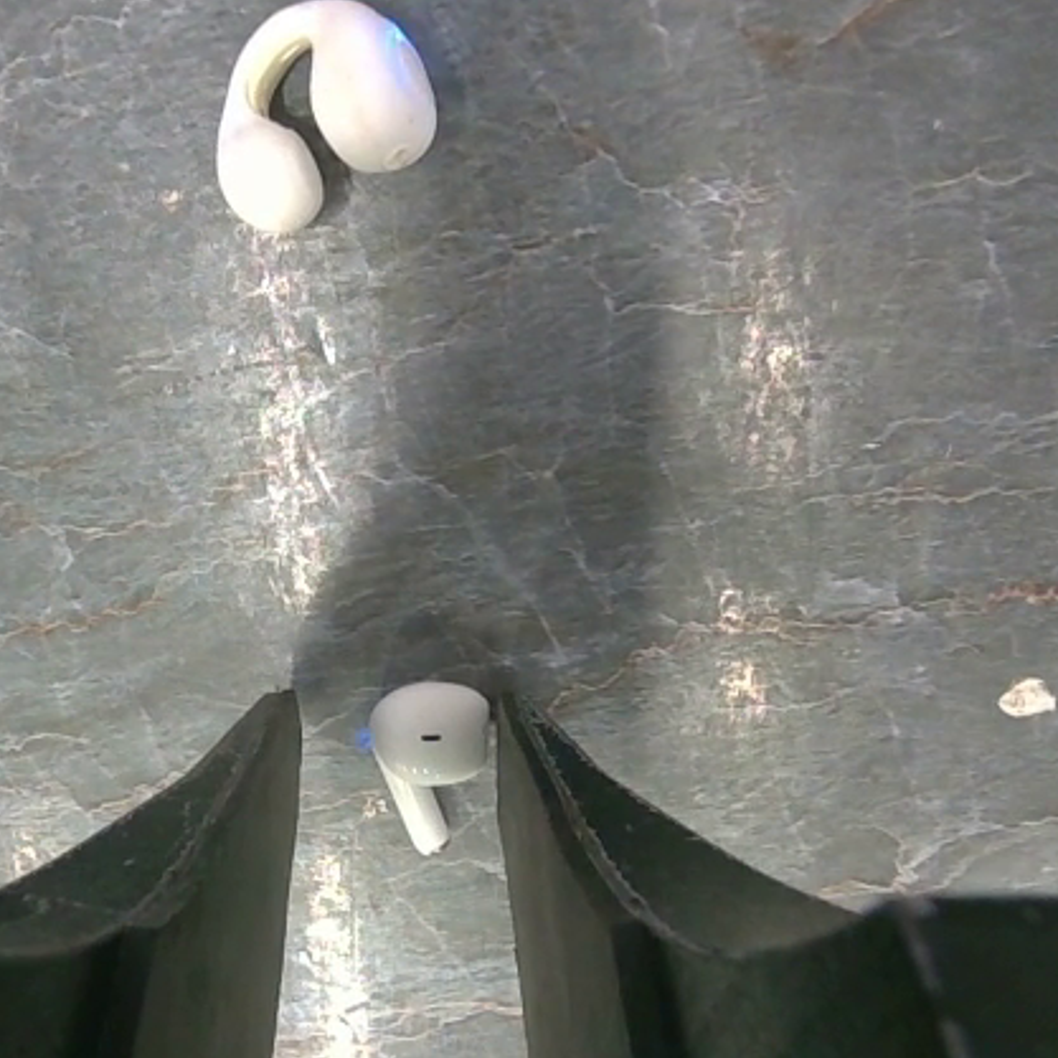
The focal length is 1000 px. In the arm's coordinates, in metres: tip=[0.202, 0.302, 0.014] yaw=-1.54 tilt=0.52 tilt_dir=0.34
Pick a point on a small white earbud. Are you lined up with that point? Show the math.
Small white earbud: pixel (430, 726)
Where the gripper would land: (399, 714)
Offset right in the image: about 0.005 m
Offset up in the image: about -0.002 m
Image right, in the arm's axes = (cos(yaw), sin(yaw)) = (cos(-1.54), sin(-1.54)) = (0.031, -1.000)
Image up, in the arm's axes = (-sin(yaw), cos(yaw)) = (1.000, 0.031)
Move = offset right * image right + offset up * image up = 0.005 * (0.031, -1.000) + (-0.002) * (1.000, 0.031) = (-0.002, -0.005) m
Target = tip + move = (0.202, 0.302) + (-0.002, -0.005) = (0.200, 0.297) m
Distance to move = sqrt((-0.002)^2 + (-0.005)^2) = 0.005 m
Lined up (within 0.02 m)? 0.005 < 0.02, so yes
